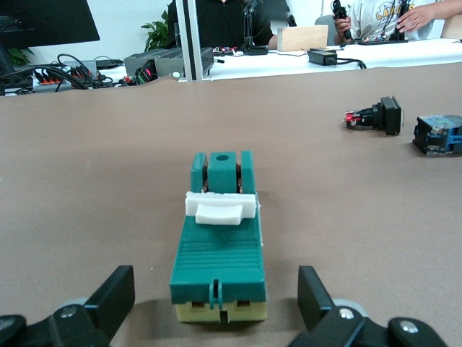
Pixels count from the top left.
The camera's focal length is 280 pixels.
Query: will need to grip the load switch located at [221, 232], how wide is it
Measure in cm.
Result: 4.3 centimetres.
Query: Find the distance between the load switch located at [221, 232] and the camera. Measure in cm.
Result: 15.2 centimetres.
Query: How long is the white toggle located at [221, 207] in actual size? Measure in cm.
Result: 4.1 centimetres.
